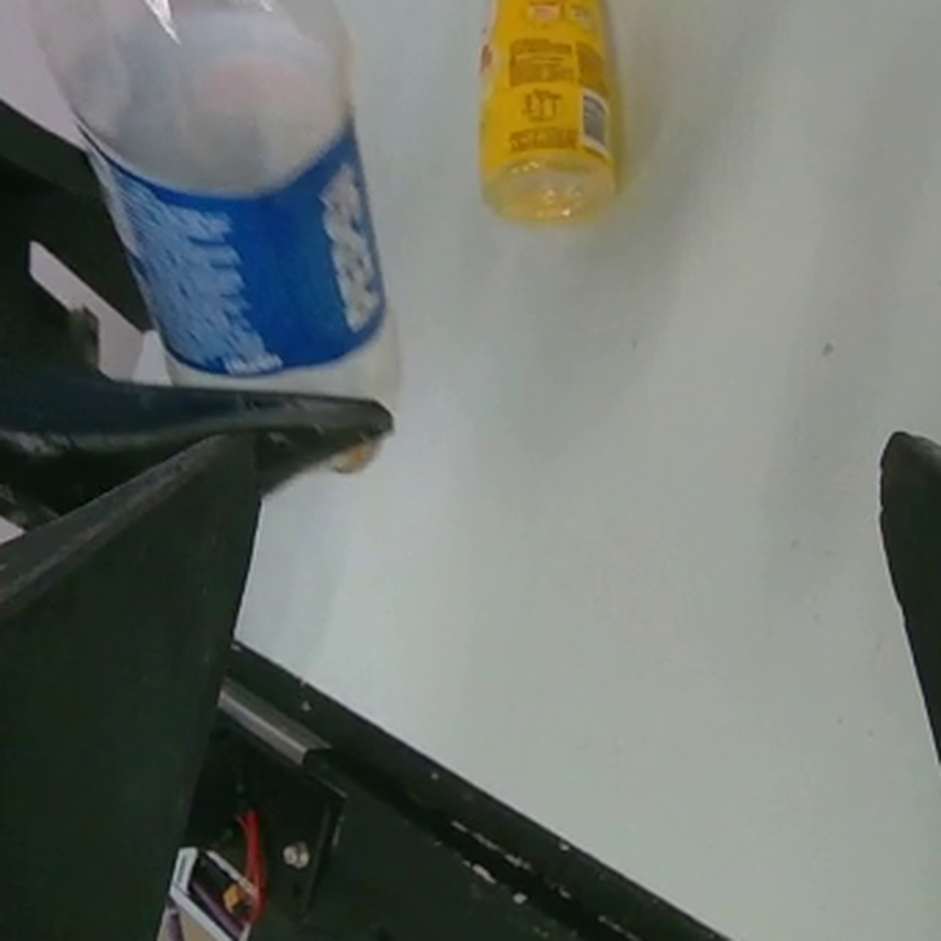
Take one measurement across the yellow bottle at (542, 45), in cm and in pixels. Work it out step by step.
Actual size ≈ 6.4 cm
Endpoints: (482, 45), (606, 45)
Size in the image = 606 - 482 = 124 px
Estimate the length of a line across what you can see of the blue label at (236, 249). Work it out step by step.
Actual size ≈ 5.4 cm
Endpoints: (134, 267), (373, 227)
Size in the image = √((373 - 134)² + (267 - 227)²) = 242 px
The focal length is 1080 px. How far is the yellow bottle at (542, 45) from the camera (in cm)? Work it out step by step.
Depth = focal length × actual size / size in the image = 1080 × 6.4 / 124 = 55.7 cm
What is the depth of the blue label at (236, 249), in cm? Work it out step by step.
Depth = focal length × actual size / size in the image = 1080 × 5.4 / 242 = 24.1 cm
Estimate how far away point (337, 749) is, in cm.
61.0
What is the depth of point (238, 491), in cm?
14.1
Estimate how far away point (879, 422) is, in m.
0.45
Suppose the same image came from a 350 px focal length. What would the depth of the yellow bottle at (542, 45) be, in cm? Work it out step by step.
Depth = focal length × actual size / size in the image = 350 × 6.4 / 124 = 18.1 cm
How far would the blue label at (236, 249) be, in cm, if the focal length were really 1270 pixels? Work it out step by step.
Depth = focal length × actual size / size in the image = 1270 × 5.4 / 242 = 28.3 cm
